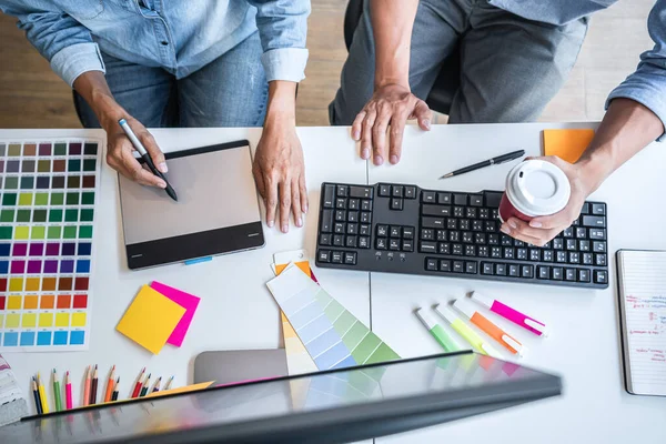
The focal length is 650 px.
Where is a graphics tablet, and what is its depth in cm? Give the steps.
Position in the image: (195, 208)
Endpoints: (124, 242), (253, 179)
Apparent span = sqrt((253 - 124)^2 + (242 - 179)^2) = 144 px
Real span: about 22.4 cm
Depth = focal length * real span / apparent span = 650 * 22.4 / 144 = 101.1 cm
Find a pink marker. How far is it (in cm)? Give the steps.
Position in the image: (511, 314)
Endpoints: (472, 293), (547, 333)
Apparent span = sqrt((547 - 472)^2 + (333 - 293)^2) = 85 px
Real span: about 12.6 cm
Depth = focal length * real span / apparent span = 650 * 12.6 / 85 = 96.4 cm
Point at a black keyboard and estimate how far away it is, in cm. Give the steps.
Position in the image: (452, 236)
Endpoints: (321, 221), (607, 256)
Apparent span = sqrt((607 - 321)^2 + (256 - 221)^2) = 288 px
Real span: about 43.4 cm
Depth = focal length * real span / apparent span = 650 * 43.4 / 288 = 98.0 cm
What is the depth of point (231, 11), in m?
1.167
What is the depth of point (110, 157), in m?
1.028
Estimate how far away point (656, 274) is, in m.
0.971
